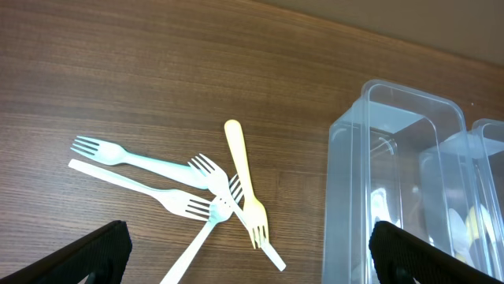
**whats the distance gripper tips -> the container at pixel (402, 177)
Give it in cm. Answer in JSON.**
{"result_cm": 35}

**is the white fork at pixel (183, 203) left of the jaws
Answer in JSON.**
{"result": true}

